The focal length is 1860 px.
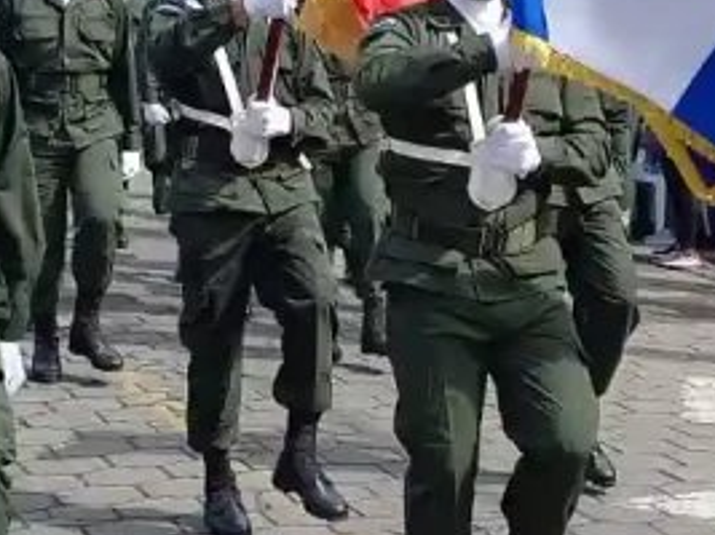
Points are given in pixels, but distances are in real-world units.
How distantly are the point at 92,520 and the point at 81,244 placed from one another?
233cm

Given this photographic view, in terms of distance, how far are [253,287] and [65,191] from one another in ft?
7.67

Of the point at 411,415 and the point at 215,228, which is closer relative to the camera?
the point at 411,415

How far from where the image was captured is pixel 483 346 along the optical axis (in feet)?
15.6

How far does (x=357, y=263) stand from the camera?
9.18m

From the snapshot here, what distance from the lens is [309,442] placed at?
20.7 ft

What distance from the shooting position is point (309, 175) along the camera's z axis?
6.40 m

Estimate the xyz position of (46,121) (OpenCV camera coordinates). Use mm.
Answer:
(-1397, -656, 8268)

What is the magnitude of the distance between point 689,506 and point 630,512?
260mm

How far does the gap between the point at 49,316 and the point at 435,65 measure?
13.8 feet

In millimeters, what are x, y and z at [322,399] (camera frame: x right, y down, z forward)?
(-118, 438, 6199)

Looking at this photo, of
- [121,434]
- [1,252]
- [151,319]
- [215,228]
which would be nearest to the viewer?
[1,252]

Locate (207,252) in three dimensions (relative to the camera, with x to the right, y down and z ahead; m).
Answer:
(-0.49, -0.05, 6.13)

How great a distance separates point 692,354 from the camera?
9.82 metres

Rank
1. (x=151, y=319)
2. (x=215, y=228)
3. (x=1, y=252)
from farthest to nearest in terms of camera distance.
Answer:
(x=151, y=319)
(x=215, y=228)
(x=1, y=252)

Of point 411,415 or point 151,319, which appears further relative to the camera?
point 151,319

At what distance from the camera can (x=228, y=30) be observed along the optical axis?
5.53 m

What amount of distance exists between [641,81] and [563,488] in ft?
3.39

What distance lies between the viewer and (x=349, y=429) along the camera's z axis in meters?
7.67

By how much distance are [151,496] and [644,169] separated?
25.9 ft

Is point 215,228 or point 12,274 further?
point 215,228

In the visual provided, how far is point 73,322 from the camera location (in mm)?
8833

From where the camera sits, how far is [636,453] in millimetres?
7602
